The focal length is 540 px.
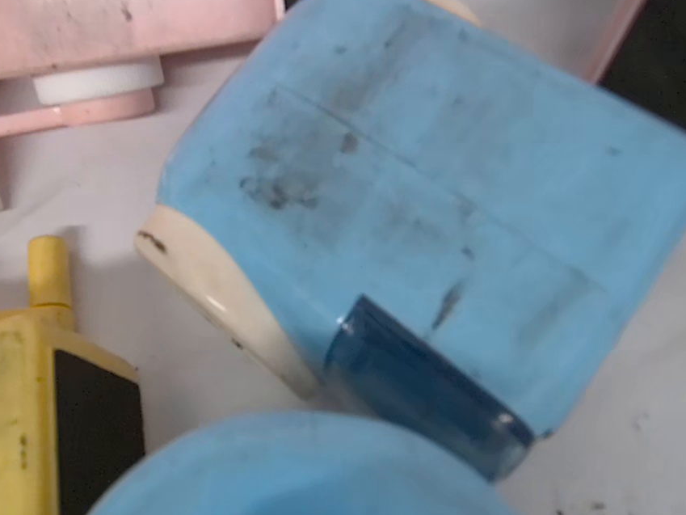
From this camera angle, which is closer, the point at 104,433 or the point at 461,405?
the point at 461,405

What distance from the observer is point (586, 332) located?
7.7 cm

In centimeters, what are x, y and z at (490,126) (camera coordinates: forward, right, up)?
(8.7, 2.2, 1.8)

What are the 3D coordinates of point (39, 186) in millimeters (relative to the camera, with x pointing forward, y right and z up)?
(156, -92, 20)

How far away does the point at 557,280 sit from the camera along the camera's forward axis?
7.9cm

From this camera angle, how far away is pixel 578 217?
0.082 m

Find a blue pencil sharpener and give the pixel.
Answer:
(281, 505)

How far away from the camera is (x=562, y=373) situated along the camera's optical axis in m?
0.075

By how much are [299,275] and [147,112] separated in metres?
0.099

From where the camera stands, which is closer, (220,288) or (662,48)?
(220,288)

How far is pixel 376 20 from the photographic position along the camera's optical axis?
0.098 meters

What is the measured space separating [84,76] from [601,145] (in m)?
0.116

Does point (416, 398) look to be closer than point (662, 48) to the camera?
Yes

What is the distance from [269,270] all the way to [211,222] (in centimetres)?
1.3

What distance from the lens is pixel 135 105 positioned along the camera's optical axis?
0.486 feet

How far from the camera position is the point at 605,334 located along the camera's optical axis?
0.257 feet

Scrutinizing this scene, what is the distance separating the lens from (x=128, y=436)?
11.5 cm
